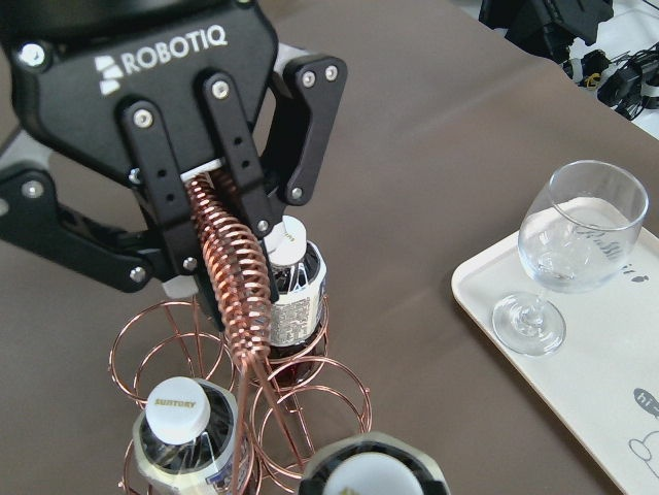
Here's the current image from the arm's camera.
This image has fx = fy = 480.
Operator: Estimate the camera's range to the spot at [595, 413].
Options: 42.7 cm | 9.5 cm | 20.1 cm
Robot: 42.7 cm
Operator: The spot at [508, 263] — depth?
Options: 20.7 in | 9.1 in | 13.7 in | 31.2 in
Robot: 20.7 in
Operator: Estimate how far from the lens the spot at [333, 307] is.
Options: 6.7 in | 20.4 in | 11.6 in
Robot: 20.4 in
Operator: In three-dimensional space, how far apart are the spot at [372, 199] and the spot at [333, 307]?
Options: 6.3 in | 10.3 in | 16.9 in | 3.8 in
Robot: 6.3 in
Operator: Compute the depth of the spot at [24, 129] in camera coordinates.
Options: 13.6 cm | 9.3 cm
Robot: 13.6 cm
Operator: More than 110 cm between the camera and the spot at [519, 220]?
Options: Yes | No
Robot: No
